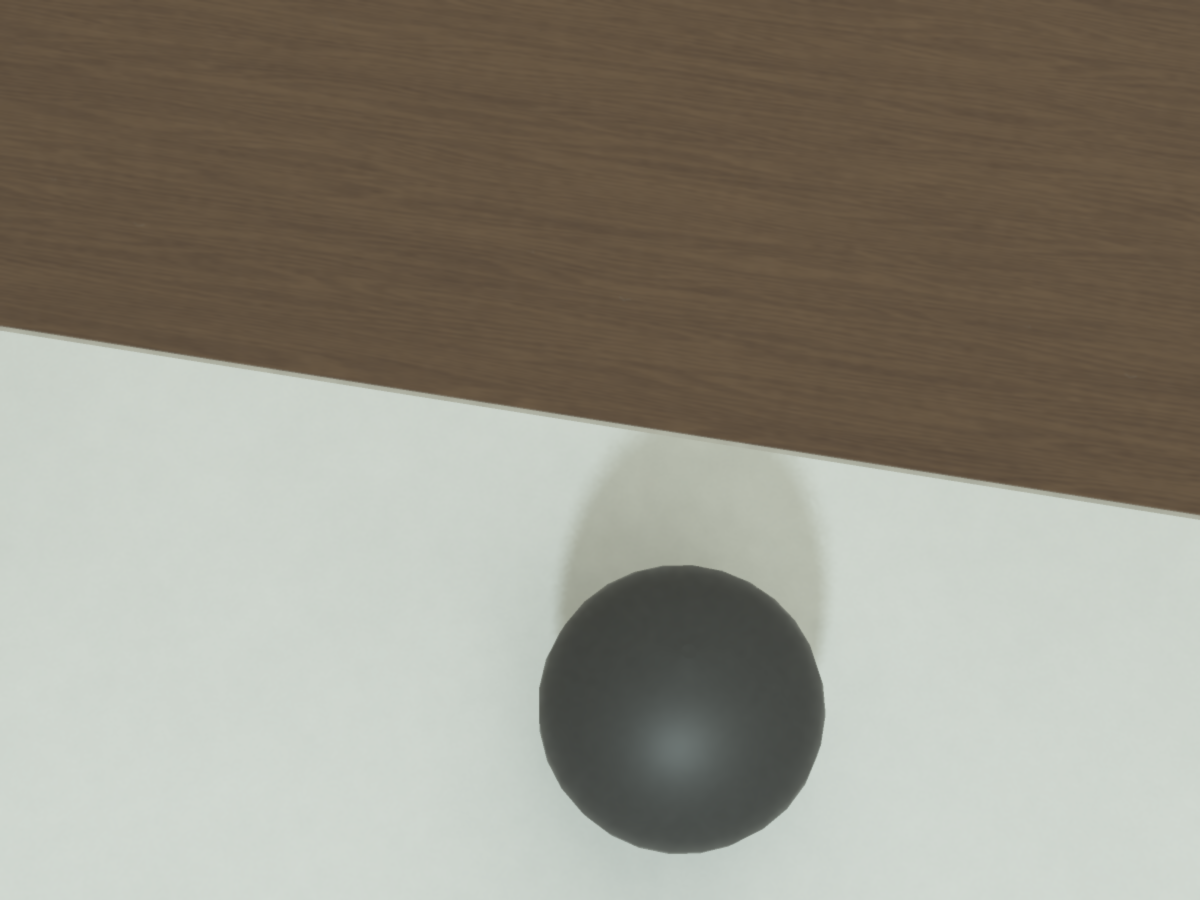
The Euclidean distance from the surface at column 989, row 315 to the surface at column 1192, row 742 measures 88.5 cm.
The z-distance from the camera to the ball at column 681, row 709 is 23.7 cm.
The surface at column 517, row 210 appears at a camera distance of 117.4 cm.
The 3D distance between the ball at column 681, row 709 and the surface at column 745, row 673 comes to 1.0 cm.
As the crow flies, the surface at column 56, row 27 to the surface at column 632, row 395 is 47.9 cm.
